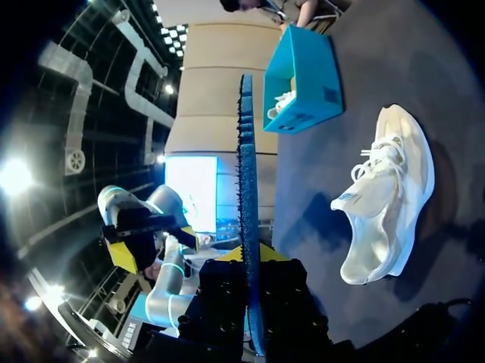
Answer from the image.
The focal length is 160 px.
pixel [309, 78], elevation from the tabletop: 10.2 centimetres
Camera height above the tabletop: 28.3 centimetres
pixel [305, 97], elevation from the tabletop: 11.7 centimetres
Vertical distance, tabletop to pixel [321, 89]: 7.2 centimetres
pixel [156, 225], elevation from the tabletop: 40.7 centimetres
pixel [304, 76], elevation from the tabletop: 11.8 centimetres
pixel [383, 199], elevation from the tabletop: 12.4 centimetres
